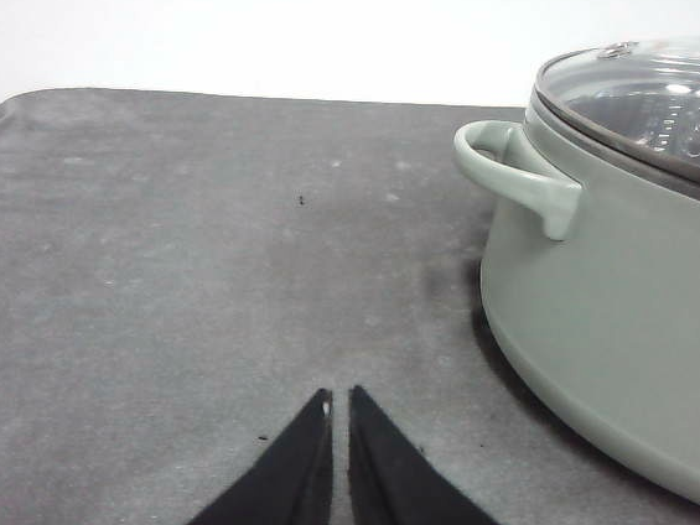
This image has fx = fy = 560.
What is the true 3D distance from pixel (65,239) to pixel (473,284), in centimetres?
Around 28.7 centimetres, point to point.

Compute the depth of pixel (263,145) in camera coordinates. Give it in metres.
Its depth is about 0.575 metres.

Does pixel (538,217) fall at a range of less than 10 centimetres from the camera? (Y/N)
N

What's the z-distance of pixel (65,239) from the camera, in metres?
0.399 metres from the camera.

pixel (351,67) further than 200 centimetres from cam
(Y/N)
N

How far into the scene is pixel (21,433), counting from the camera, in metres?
Depth: 0.255 metres.

